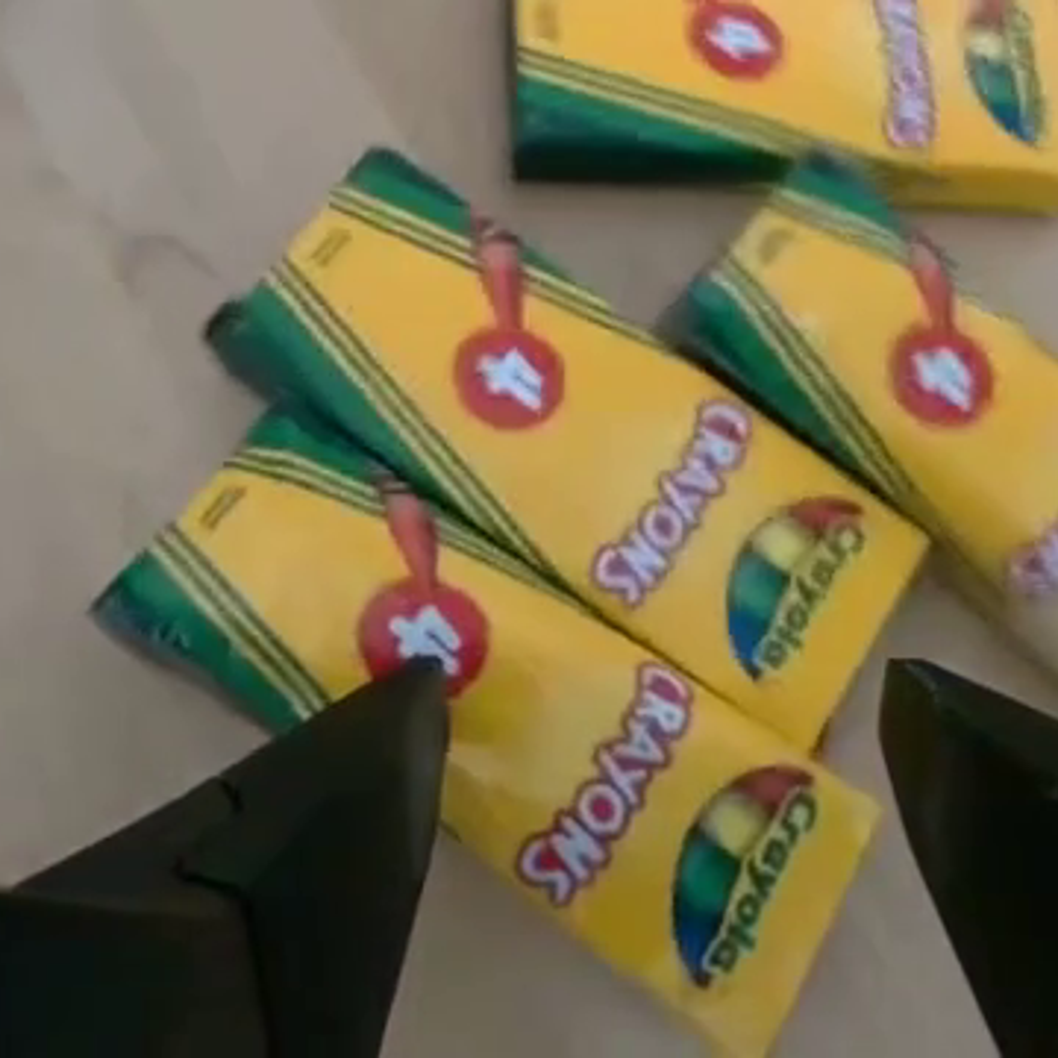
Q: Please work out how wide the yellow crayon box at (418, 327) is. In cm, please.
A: ~3.7 centimeters.
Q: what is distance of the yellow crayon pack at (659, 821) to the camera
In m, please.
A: ~0.118 meters.
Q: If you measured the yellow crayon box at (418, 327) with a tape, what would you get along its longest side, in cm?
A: ~9.5 centimeters.
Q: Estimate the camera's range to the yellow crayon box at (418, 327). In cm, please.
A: ~12.8 centimeters.
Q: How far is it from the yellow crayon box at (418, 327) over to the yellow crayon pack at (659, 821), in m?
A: ~0.072 meters.
